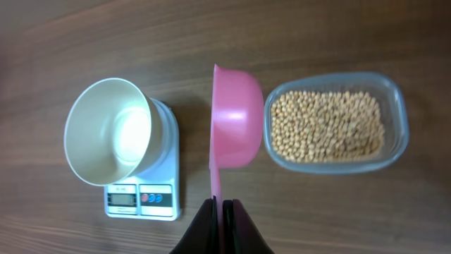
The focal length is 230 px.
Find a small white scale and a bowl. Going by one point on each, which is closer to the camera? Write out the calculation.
Small white scale: pixel (141, 197), depth ≈ 40.5 cm
Bowl: pixel (370, 82), depth ≈ 27.7 cm
Compare the depths: 27.7 < 40.5
Answer: bowl
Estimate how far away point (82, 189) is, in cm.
47.6
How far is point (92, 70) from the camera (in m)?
0.527
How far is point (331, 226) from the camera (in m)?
0.322
